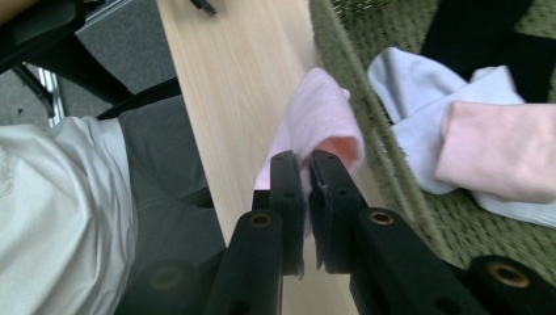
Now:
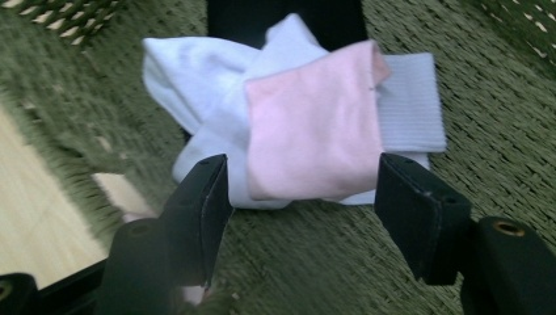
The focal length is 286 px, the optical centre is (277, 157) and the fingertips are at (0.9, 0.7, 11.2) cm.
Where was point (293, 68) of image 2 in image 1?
[494, 104]
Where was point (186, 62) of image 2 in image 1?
[411, 72]
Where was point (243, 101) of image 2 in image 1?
[442, 112]
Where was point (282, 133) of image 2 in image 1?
[475, 144]
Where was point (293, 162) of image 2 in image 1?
[484, 164]
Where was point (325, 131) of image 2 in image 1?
[517, 153]
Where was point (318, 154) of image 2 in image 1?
[508, 165]
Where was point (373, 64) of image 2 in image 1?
out of view
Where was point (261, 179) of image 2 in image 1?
[452, 168]
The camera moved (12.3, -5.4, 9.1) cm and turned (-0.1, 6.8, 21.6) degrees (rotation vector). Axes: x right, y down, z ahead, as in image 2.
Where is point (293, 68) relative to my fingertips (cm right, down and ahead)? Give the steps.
Match in image 1: (494, 104)
Lens distortion: small
Without the rotation = (494, 104) rotated by (0.1, -6.8, -21.6) degrees = (414, 43)
Parallax in x = 414 - 293 = 121 px
Pixels from centre = 414 - 277 = 137 px
Depth = (focal length * move right - pixels from centre * move ahead) / parallax = (286 * 12.3 - 137 * 9.1) / 121 = (3517.8 - 1246.7) / 121 = 2271.1 / 121 = 18.8 cm
Right of the camera = (x - centre x) * depth / focal length = (293 - 277) * 18.8 / 286 = 1.1 cm
Down from the camera = (y - centre y) * depth / focal length = (68 - 157) * 18.8 / 286 = -5.9 cm
Offset = (right, down, depth) - fingertips = (1.1, -5.9, 18.8) - (0.9, 0.7, 11.2) = (0.2, -6.6, 7.6) cm
Is that point where the fingertips would close? no
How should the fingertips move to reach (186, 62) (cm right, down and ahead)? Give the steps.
Match in image 1: (411, 72)
Lens distortion: small
Without the rotation = (411, 72) rotated by (0.1, -6.8, -21.6) degrees = (334, 39)
Parallax in x = 334 - 186 = 148 px
Pixels from centre = 334 - 277 = 57 px
Depth = (focal length * move right - pixels from centre * move ahead) / parallax = (286 * 12.3 - 57 * 9.1) / 148 = (3517.8 - 518.7) / 148 = 2999.1 / 148 = 20.3 cm
Right of the camera = (x - centre x) * depth / focal length = (186 - 277) * 20.3 / 286 = -6.5 cm
Down from the camera = (y - centre y) * depth / focal length = (62 - 157) * 20.3 / 286 = -6.7 cm
Offset = (right, down, depth) - fingertips = (-6.5, -6.7, 20.3) - (0.9, 0.7, 11.2) = (-7.4, -7.4, 9.1) cm
Is that point where the fingertips would close? no
